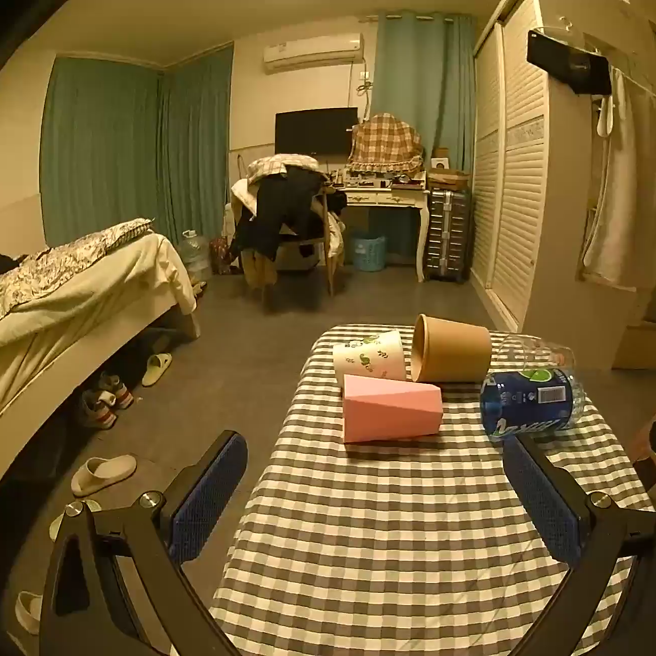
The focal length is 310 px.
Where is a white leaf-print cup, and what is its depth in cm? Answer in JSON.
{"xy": [369, 353], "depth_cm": 35.8}
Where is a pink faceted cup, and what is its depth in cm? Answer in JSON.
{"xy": [392, 414], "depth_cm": 28.8}
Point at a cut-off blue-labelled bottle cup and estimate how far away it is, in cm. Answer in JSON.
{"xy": [533, 404], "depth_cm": 28.2}
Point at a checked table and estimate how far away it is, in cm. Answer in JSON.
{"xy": [387, 529], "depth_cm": 22.2}
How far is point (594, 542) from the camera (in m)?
0.05
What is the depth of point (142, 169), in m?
2.15
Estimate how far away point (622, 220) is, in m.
0.89
